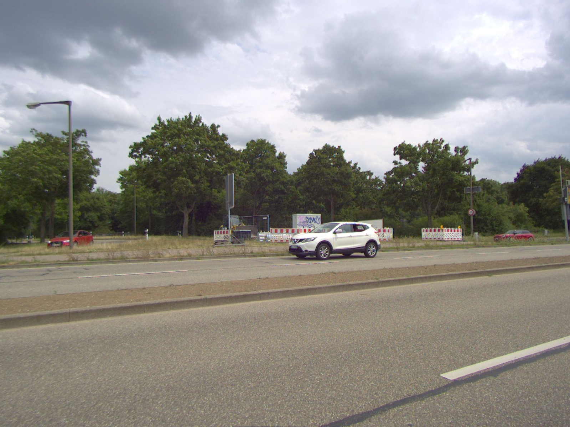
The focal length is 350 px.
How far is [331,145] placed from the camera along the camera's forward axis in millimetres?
46148

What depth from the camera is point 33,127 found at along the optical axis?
95.3ft

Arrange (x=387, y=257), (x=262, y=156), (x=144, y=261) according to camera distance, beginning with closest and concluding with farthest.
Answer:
(x=144, y=261)
(x=387, y=257)
(x=262, y=156)

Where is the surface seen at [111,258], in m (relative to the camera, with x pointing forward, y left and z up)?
(13.13, 6.68, -1.67)

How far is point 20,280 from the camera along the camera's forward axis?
8033 mm

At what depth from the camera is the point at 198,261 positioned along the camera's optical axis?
1247 centimetres

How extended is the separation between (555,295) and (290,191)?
144 feet

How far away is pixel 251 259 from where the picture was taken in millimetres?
13145

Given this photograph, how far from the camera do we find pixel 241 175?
38411mm

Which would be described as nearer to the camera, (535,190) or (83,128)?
(83,128)

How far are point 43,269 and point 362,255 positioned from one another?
38.2 ft

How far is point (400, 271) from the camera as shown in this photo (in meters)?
8.74

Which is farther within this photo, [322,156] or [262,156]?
[262,156]

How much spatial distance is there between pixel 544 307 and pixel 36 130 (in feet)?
119

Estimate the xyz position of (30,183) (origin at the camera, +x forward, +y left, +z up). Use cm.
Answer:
(2609, 1976, 224)

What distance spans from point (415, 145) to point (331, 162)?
10.5 metres

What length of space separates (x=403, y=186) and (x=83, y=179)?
108 feet

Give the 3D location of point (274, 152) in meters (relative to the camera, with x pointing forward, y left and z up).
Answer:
(54.02, 1.77, 9.09)

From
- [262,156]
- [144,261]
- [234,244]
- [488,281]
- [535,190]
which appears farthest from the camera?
[535,190]

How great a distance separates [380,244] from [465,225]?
3787cm

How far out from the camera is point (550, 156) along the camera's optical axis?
59220 millimetres

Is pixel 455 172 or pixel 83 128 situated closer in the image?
pixel 83 128

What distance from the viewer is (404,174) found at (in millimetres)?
42120
